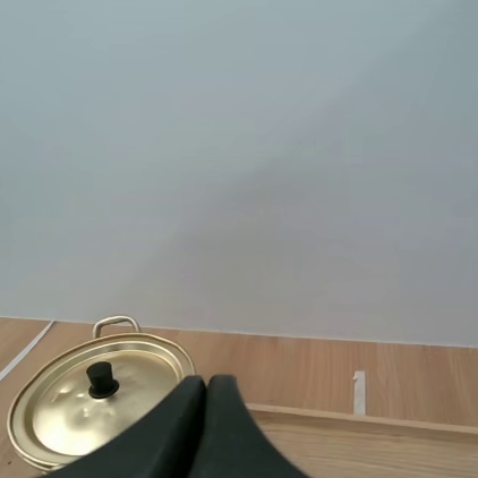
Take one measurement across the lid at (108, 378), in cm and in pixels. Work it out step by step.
Physical size ≈ 16.4 cm
Edge pixels: (19, 453), (157, 338)
Apparent size = √((157 - 19)² + (453 - 338)²) = 180 px
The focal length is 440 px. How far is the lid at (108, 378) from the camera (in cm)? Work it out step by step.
Distance from the camera = focal length · physical size / apparent size = 440 · 16.4 / 180 = 40.1 cm
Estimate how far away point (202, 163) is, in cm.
48.7
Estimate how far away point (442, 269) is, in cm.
49.3
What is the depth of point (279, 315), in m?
0.572
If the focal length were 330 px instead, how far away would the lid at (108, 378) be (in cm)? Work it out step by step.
Distance from the camera = focal length · physical size / apparent size = 330 · 16.4 / 180 = 30.1 cm
